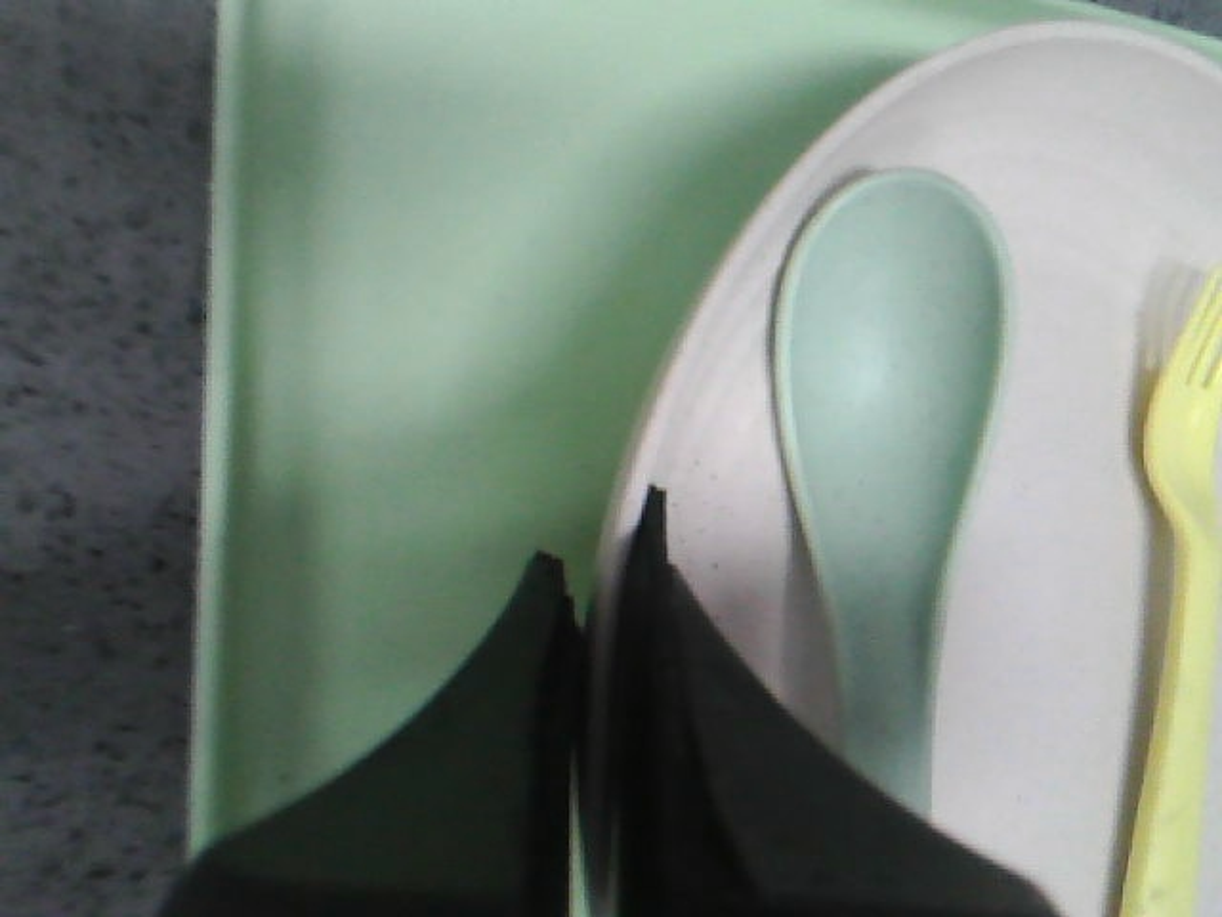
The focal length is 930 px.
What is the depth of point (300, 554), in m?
0.14
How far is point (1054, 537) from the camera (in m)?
0.20
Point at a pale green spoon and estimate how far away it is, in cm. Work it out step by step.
Position in the image: (888, 438)
Endpoints: (836, 675), (913, 171)
Apparent span = sqrt((913 - 836)^2 + (675 - 171)^2) = 510 px
Real span ≈ 9.5 cm
Distance from the camera = focal length * real span / apparent span = 930 * 9.5 / 510 = 17.3 cm
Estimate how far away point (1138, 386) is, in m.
0.21
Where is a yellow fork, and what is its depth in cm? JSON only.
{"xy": [1177, 629], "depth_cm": 21.3}
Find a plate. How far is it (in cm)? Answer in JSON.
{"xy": [1091, 629], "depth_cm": 20.6}
